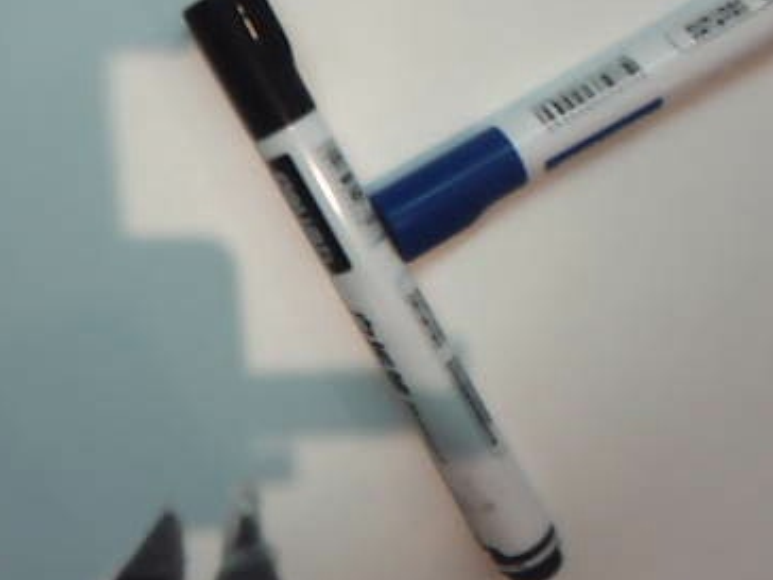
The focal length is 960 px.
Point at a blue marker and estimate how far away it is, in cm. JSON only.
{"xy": [436, 196], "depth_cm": 19.8}
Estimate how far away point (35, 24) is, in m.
0.20
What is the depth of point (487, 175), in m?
0.20
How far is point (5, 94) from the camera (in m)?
0.20
